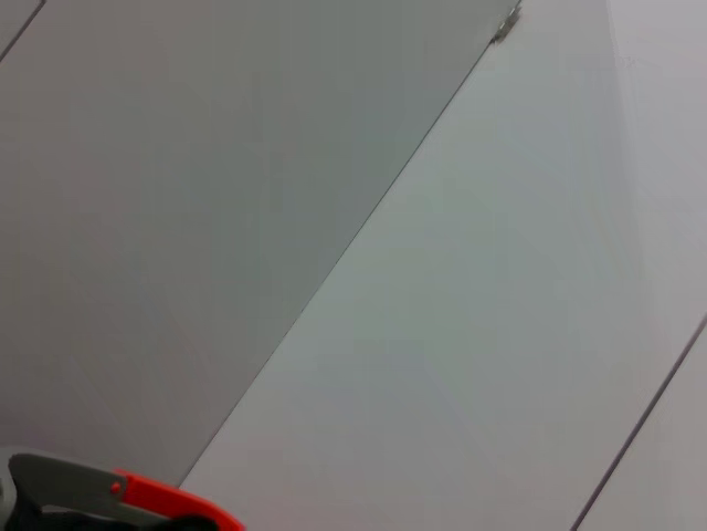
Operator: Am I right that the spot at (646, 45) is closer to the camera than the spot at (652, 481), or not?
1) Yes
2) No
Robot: 2
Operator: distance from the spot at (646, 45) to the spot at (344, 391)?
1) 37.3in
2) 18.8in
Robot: 2
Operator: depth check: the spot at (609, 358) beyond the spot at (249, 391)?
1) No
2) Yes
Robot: 1
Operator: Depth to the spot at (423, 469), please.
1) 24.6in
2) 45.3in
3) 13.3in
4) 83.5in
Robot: 1
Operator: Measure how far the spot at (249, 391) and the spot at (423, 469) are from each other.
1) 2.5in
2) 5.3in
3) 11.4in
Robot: 3
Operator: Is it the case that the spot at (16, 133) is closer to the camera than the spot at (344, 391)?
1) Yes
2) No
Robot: 1
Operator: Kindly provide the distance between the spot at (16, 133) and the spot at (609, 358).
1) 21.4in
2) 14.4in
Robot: 1
